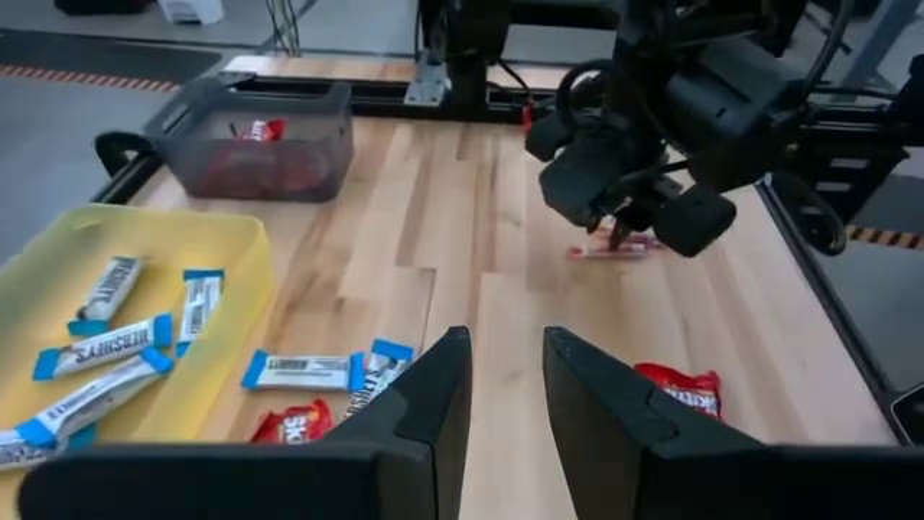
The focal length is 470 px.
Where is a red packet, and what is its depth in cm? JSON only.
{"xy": [296, 426], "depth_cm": 33.5}
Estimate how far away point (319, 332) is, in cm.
40.2
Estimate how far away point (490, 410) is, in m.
0.356
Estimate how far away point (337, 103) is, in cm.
56.5
